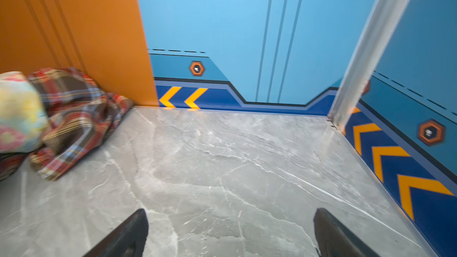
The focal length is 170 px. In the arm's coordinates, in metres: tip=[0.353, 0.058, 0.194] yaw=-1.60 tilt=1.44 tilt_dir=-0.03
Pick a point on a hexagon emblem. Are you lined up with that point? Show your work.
Hexagon emblem: at (431, 132)
Where the gripper would land, going straight down: below the image
Error right in the image: about 0.378 m
Error up in the image: about 0.194 m
Image right, in the arm's axes = (cos(yaw), sin(yaw)) = (cos(-1.60), sin(-1.60)) = (-0.029, -1.000)
Image up, in the arm's axes = (-sin(yaw), cos(yaw)) = (1.000, -0.029)
Move = error right * image right + error up * image up = 0.378 * (-0.029, -1.000) + 0.194 * (1.000, -0.029) = (0.183, -0.384) m
Target = tip + move = (0.353, 0.058) + (0.183, -0.384) = (0.536, -0.326) m
Distance to move = sqrt(0.183^2 + (-0.384)^2) = 0.425 m
Lined up (within 0.02 m)? 0.425 >= 0.02, so no
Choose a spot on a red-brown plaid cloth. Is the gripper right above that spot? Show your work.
Red-brown plaid cloth: at (85, 111)
Where the gripper would land, going straight down: below the image
Error right in the image: about -0.309 m
Error up in the image: about 0.270 m
Image right, in the arm's axes = (cos(yaw), sin(yaw)) = (cos(-1.60), sin(-1.60)) = (-0.029, -1.000)
Image up, in the arm's axes = (-sin(yaw), cos(yaw)) = (1.000, -0.029)
Move = error right * image right + error up * image up = -0.309 * (-0.029, -1.000) + 0.270 * (1.000, -0.029) = (0.279, 0.301) m
Target = tip + move = (0.353, 0.058) + (0.279, 0.301) = (0.632, 0.359) m
Distance to move = sqrt(0.279^2 + 0.301^2) = 0.410 m
Lined up (within 0.02 m)? 0.410 >= 0.02, so no
